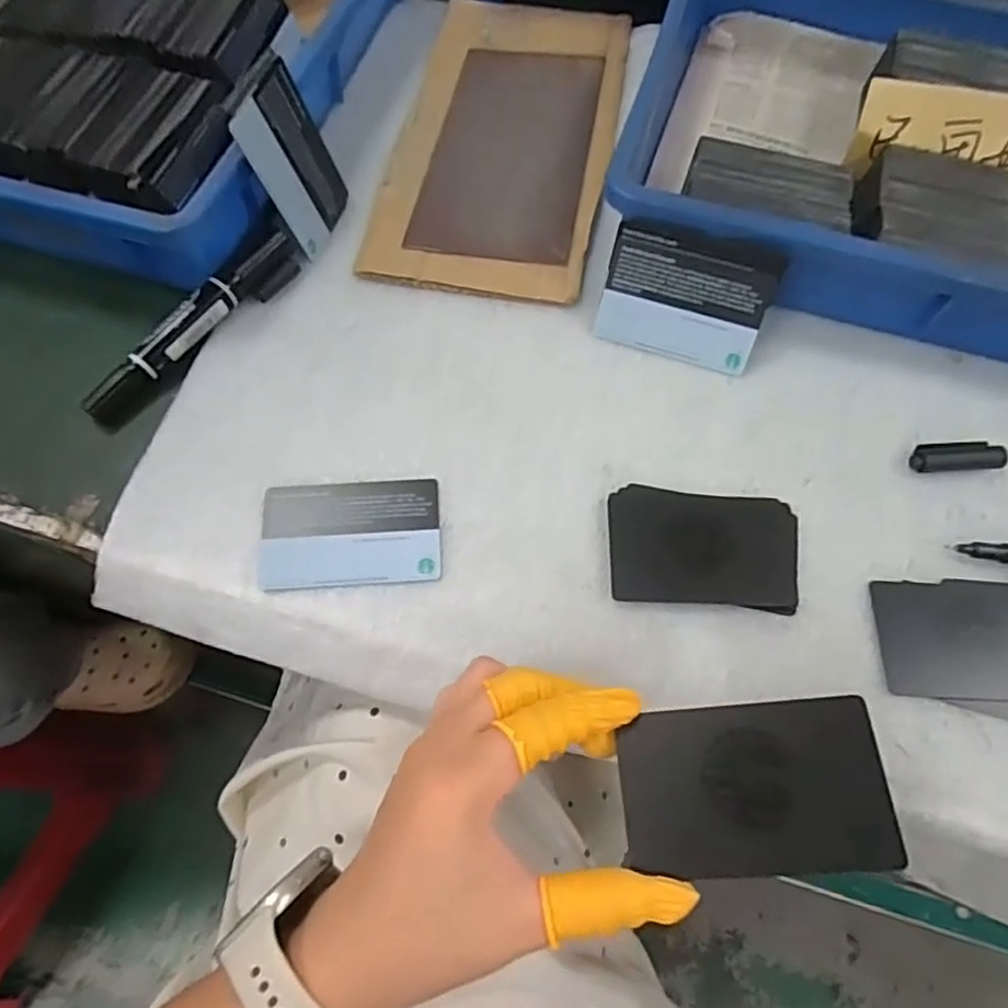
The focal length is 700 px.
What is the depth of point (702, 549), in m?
0.339
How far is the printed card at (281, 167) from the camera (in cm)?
39.8
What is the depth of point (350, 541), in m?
0.339
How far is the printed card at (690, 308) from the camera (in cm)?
38.1
